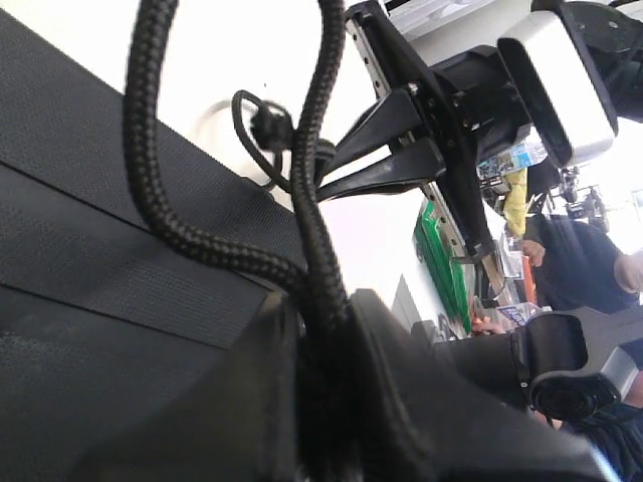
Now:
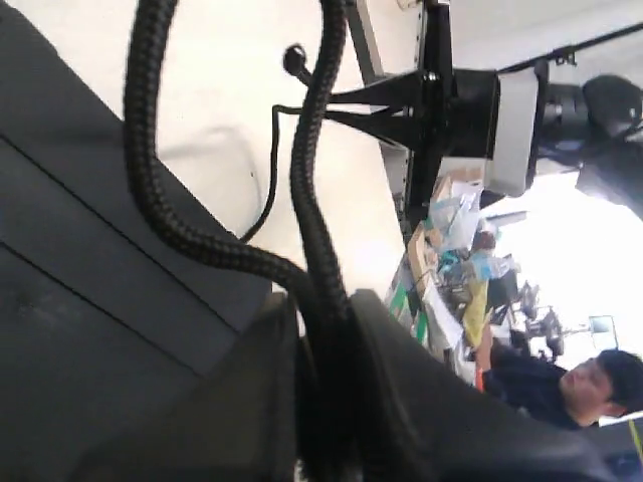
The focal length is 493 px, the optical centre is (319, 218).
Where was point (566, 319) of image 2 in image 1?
[606, 196]
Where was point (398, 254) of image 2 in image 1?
hidden
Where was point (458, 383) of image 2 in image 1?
on the gripper
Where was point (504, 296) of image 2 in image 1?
[543, 182]
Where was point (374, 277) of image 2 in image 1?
hidden
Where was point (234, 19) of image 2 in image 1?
out of view
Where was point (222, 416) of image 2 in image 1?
on the gripper
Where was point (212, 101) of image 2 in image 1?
[203, 1]
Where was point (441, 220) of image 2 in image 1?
hidden
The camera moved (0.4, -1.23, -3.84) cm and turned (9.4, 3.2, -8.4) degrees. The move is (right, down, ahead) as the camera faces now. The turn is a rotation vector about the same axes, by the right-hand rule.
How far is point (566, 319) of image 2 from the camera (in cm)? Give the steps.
In image 1: (606, 196)
Lens distortion: small
Corrected for the turn = (606, 196) rotated by (-9.4, -3.2, 8.4) degrees = (568, 316)
Parallax in y = 316 - 319 = -3 px, too small to triangulate
Depth: about 356.0 cm
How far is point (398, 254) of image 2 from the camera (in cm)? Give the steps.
In image 1: hidden, so can't triangulate
Depth: about 98.1 cm
